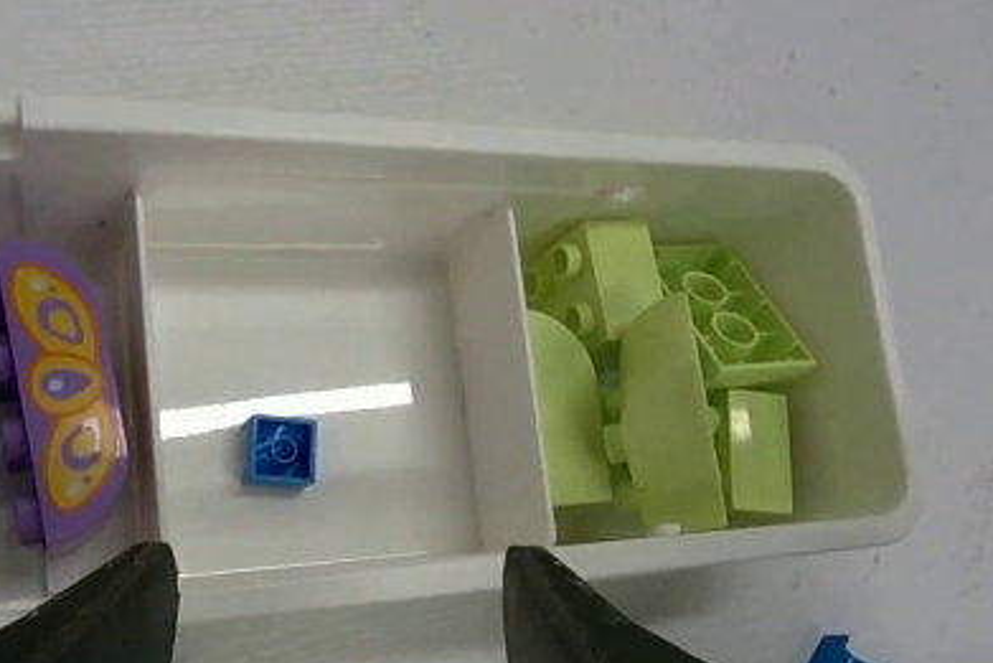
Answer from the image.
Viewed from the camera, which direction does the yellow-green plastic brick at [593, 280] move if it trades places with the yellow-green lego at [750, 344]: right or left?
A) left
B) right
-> B) right
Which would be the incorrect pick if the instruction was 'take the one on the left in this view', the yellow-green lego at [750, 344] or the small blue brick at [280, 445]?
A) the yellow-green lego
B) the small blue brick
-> A) the yellow-green lego
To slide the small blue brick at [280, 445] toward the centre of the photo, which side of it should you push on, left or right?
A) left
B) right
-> A) left
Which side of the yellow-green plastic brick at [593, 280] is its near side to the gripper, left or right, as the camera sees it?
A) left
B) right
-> A) left
